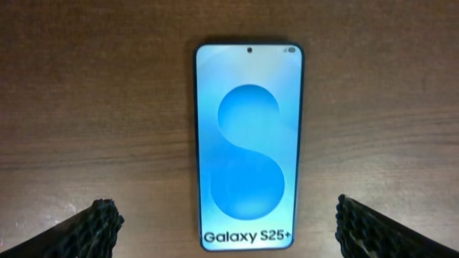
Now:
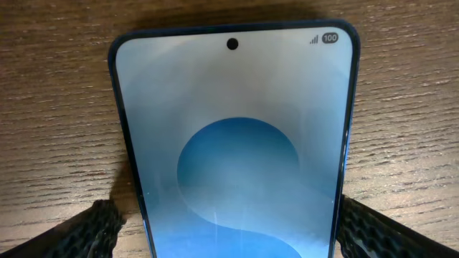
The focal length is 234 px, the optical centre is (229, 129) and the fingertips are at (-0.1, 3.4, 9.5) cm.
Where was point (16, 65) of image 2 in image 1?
[144, 56]
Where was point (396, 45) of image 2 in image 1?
[323, 58]
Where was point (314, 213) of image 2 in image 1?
[288, 140]
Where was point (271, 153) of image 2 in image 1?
[266, 104]
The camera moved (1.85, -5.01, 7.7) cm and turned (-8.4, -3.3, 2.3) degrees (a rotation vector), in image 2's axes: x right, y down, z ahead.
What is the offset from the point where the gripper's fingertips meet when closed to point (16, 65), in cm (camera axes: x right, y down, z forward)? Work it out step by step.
Same point in image 1: (144, 56)
Lens distortion: small
With the camera's turn undone = (144, 56) rotated by (8.4, 3.3, -2.3) degrees = (151, 22)
Disparity in x = 151 − 16 = 135 px
Pixels from centre = 151 − 229 = -78 px
Depth = (focal length × move right − pixels from centre × move ahead) ÷ disparity = (234 × 1.85 − (-78) × 7.7) ÷ 135 = (432.9 − (-600.6)) ÷ 135 = 1033.5 ÷ 135 = 7.7 cm
Right of the camera = (x − centre x) × depth ÷ focal length = (16 − 229) × 7.7 ÷ 234 = -7.0 cm
Down from the camera = (y − centre y) × depth ÷ focal length = (65 − 129) × 7.7 ÷ 234 = -2.1 cm
From the fingertips = (right, down, depth) − fingertips = (-7.0, -2.1, 7.7) − (-0.1, 3.4, 9.5) = (-6.9, -5.5, -1.8) cm
Would the fingertips close on that exact spot? no
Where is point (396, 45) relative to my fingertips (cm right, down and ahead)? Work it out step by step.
Same point in image 1: (323, 58)
Lens distortion: small
With the camera's turn undone = (323, 58) rotated by (8.4, 3.3, -2.3) degrees = (341, 12)
Disparity in x = 341 − 396 = -55 px
Pixels from centre = 341 − 229 = 112 px
Depth = (focal length × move right − pixels from centre × move ahead) ÷ disparity = (234 × 1.85 − 112 × 7.7) ÷ (-55) = (432.9 − 862.4) ÷ (-55) = -429.5 ÷ (-55) = 7.8 cm
Right of the camera = (x − centre x) × depth ÷ focal length = (396 − 229) × 7.8 ÷ 234 = 5.6 cm
Down from the camera = (y − centre y) × depth ÷ focal length = (45 − 129) × 7.8 ÷ 234 = -2.8 cm
From the fingertips = (right, down, depth) − fingertips = (5.6, -2.8, 7.8) − (-0.1, 3.4, 9.5) = (5.7, -6.2, -1.7) cm
Would the fingertips close on that exact spot? no
